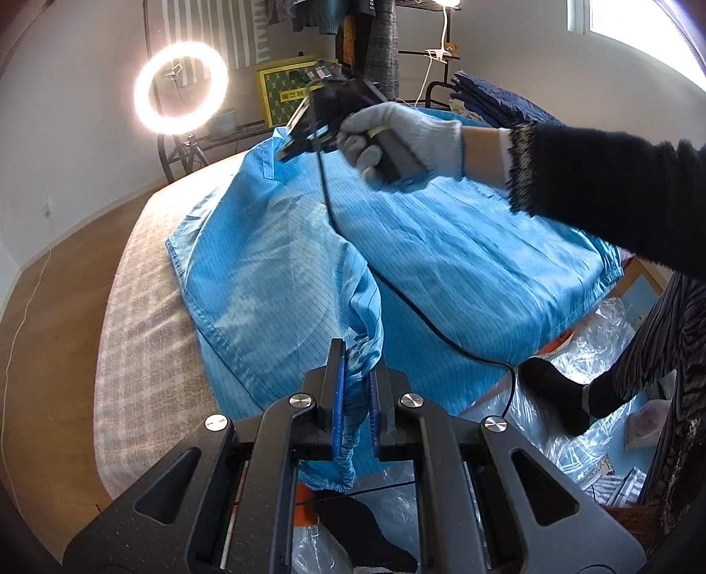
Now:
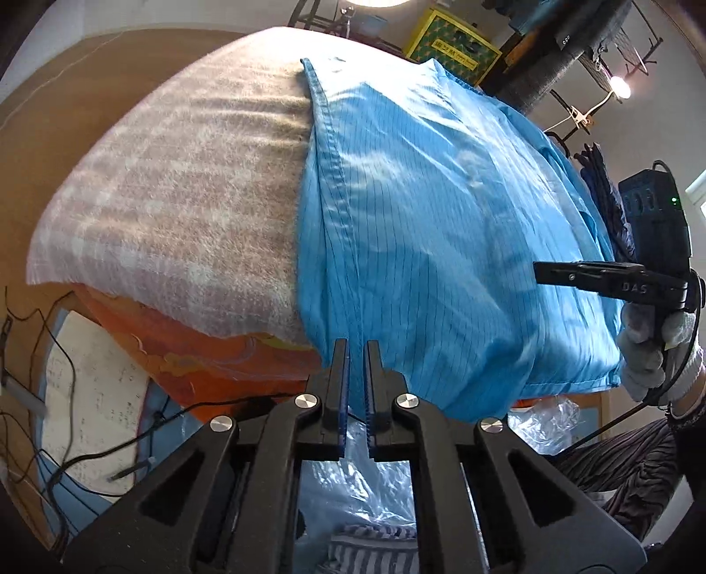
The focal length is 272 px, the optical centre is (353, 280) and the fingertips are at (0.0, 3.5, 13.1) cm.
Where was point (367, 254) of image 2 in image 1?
[266, 377]
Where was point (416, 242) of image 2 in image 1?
[288, 346]
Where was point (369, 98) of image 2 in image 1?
[206, 253]
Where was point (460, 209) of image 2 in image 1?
[309, 278]
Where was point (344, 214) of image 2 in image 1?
[242, 365]
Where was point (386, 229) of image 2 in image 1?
[266, 354]
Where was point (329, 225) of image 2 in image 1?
[241, 379]
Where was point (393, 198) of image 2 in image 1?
[259, 327]
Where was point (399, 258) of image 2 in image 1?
[283, 364]
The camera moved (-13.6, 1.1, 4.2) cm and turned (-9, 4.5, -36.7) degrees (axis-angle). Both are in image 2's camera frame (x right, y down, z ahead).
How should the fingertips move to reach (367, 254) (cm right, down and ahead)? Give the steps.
Same point in image 1: (266, 377)
Lens distortion: too large to triangulate
Depth ≈ 16.6 cm
Right of the camera = (x - centre x) * depth / focal length = (367 - 353) * 16.6 / 272 = 0.9 cm
Down from the camera = (y - centre y) * depth / focal length = (254 - 280) * 16.6 / 272 = -1.6 cm
From the fingertips = (right, down, depth) - fingertips = (0.9, -1.6, 16.6) - (0.0, 3.5, 13.1) = (0.9, -5.1, 3.5) cm
Between the fingers? no
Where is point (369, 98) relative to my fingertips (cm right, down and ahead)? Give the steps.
Same point in image 1: (206, 253)
Lens distortion: too large to triangulate
Depth ≈ 25.1 cm
Right of the camera ≈ 1.8 cm
Down from the camera ≈ -20.1 cm
From the fingertips = (right, down, depth) - fingertips = (1.8, -20.1, 25.1) - (0.0, 3.5, 13.1) = (1.8, -23.6, 12.0) cm
Between the fingers? no
